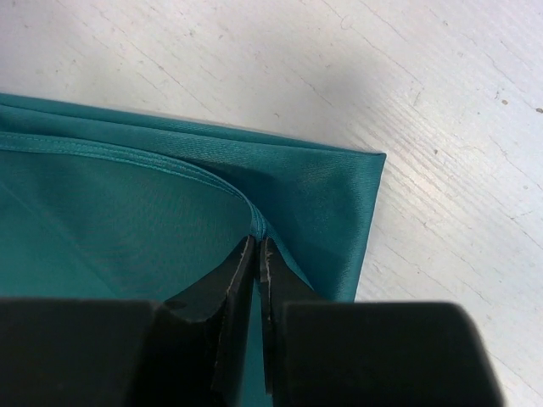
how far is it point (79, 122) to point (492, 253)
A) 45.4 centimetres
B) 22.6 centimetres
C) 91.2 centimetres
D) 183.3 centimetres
B
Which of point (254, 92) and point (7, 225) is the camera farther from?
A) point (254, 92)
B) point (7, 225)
B
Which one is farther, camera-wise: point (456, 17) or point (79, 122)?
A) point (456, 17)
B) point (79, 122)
B
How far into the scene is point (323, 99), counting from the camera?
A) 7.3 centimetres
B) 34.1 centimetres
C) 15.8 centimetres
C
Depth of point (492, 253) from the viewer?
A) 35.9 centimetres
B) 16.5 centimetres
B
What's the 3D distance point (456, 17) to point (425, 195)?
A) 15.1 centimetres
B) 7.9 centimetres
B
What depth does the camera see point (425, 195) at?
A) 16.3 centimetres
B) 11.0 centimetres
A
